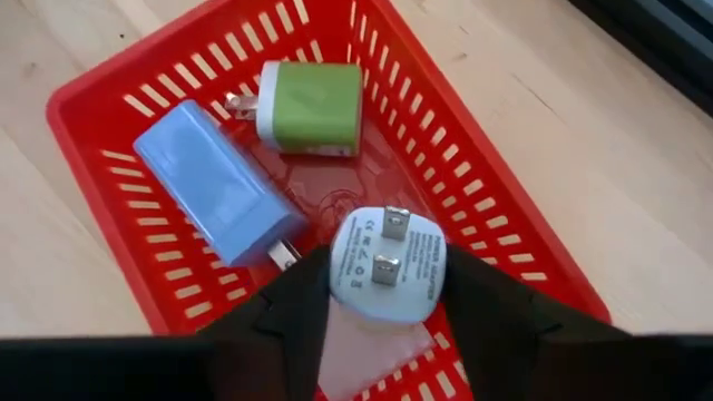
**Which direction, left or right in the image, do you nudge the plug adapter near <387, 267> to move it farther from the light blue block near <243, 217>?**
Right

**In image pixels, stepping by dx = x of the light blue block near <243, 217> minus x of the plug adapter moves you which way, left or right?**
Left

